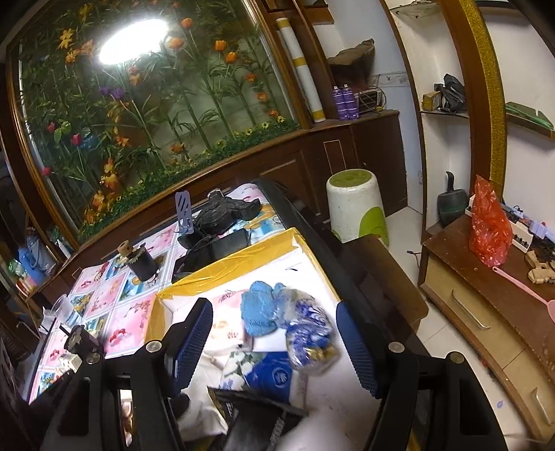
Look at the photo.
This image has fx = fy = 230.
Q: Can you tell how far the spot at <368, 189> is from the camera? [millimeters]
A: About 1038 mm.
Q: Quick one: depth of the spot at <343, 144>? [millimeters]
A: About 1263 mm.
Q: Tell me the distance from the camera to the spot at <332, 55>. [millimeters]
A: About 1162 mm.
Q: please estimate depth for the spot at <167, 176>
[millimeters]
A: About 1265 mm.
